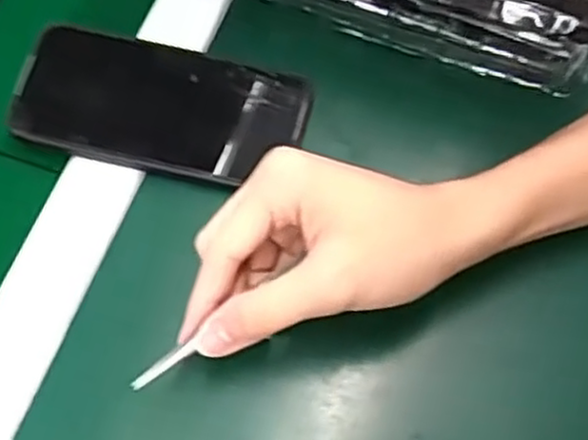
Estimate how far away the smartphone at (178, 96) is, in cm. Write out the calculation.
Edges: (19, 77), (303, 138)
Actual size across the line of sight ≈ 16.5 cm
Size in pixels = √((303 - 19)² + (138 - 77)²) = 290 px
Focal length ≈ 740 px
Depth = focal length × actual size / size in pixels = 740 × 16.5 / 290 = 42.1 cm
